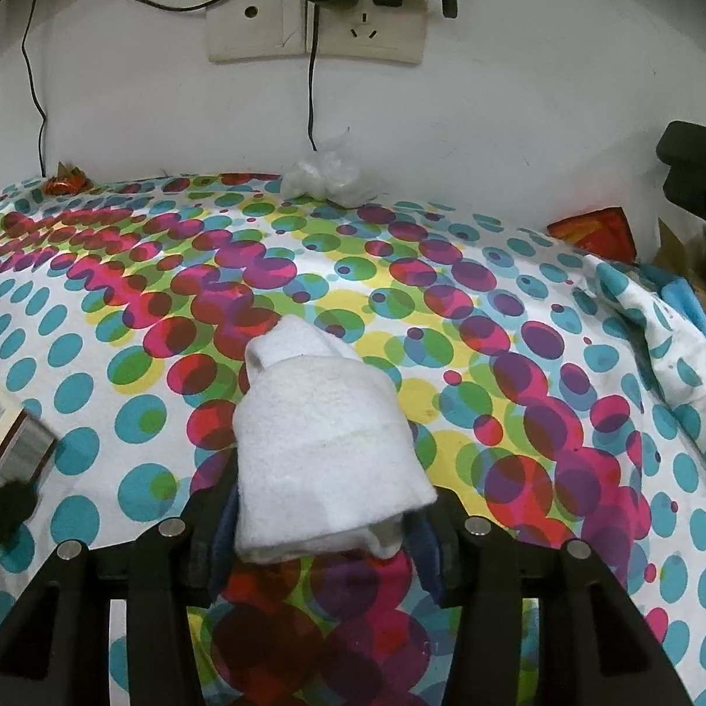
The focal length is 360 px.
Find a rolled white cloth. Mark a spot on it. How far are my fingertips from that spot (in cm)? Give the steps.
Where the fingertips would meet: at (324, 466), depth ≈ 12.9 cm
Rolled white cloth: at (322, 437), depth ≈ 8.7 cm
Forward = object depth - fingertip depth = 8.7 - 12.9 = -4.2 cm
Right of the fingertips ≈ -0.1 cm
Down from the fingertips ≈ -1.9 cm
Distance = sqrt(forward^2 + right^2 + down^2) = sqrt((-4.2)^2 + (-0.1)^2 + (-1.9)^2) = 4.6 cm
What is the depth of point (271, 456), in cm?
8.8
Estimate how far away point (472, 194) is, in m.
0.251
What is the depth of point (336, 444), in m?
0.085
